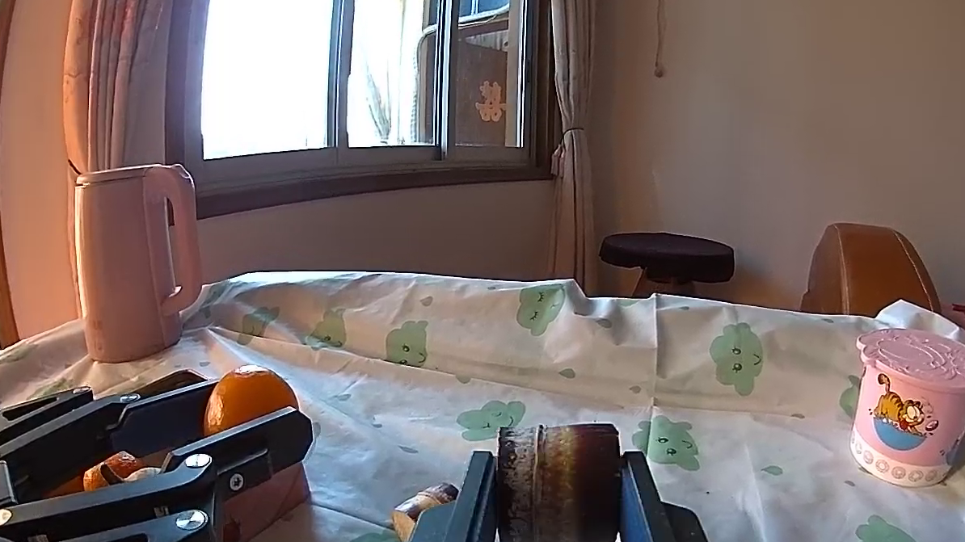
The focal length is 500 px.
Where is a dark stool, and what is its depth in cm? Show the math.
Pixel: (670, 259)
Edge pixels: (613, 265), (733, 265)
Size in the image = 733 - 613 = 120 px
True size ≈ 51.3 cm
Depth = focal length · true size / size in the image = 500 · 51.3 / 120 = 213.8 cm
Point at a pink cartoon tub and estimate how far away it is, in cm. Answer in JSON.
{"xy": [921, 384], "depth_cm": 23.6}
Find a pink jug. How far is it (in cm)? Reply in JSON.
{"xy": [136, 288], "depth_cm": 40.0}
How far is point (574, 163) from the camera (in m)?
2.289
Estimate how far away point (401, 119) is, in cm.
168.9
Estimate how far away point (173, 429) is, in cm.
13.3
